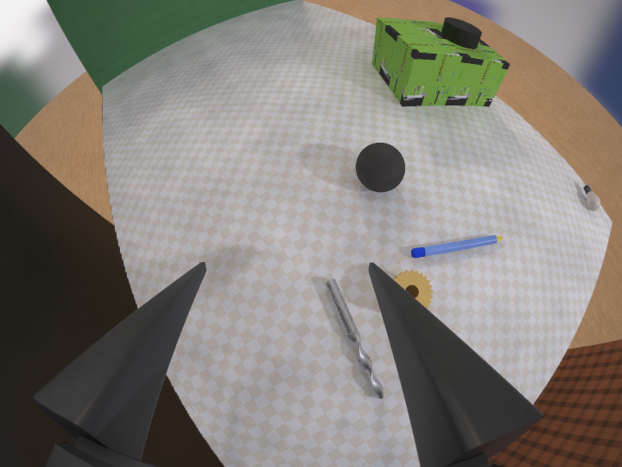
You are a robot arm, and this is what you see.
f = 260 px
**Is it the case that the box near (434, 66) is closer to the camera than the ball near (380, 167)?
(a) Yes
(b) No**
b

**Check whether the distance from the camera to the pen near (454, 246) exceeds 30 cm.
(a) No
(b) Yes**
a

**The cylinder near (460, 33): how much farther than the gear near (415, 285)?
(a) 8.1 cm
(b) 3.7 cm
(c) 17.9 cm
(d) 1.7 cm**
b

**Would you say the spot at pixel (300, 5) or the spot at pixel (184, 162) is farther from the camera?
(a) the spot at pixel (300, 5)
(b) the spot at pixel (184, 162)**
a

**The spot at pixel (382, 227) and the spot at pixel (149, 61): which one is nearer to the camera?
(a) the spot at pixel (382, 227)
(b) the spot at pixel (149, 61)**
a

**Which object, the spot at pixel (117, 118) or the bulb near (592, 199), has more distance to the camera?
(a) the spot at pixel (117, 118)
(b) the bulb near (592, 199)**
a

